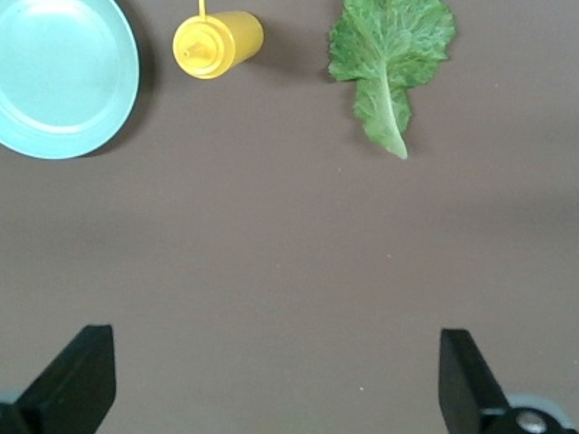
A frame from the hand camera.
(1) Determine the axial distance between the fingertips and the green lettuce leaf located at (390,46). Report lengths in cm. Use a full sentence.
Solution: Moving straight along its axis, the tool tip reaches the level of the green lettuce leaf located at (390,46) after 37.3 centimetres.
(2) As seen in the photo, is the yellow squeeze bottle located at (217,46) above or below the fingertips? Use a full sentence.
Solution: The yellow squeeze bottle located at (217,46) appears above the fingertips in the photo.
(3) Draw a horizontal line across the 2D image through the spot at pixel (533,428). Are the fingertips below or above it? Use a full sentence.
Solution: The fingertips appear above the spot at pixel (533,428) in the 2D image.
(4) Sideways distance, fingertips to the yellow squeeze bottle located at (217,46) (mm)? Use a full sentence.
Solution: To line the gripper up with the yellow squeeze bottle located at (217,46), it needs to move 61 millimetres left.
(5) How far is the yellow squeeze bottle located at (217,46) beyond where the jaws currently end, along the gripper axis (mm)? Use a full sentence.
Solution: The forward offset of the yellow squeeze bottle located at (217,46) from the gripper's fingertips along the tool axis is 254 millimetres.
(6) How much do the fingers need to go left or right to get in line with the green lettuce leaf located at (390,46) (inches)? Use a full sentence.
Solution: With respect to the gripper tips, the lateral displacement of the green lettuce leaf located at (390,46) is 3.2 inches right.
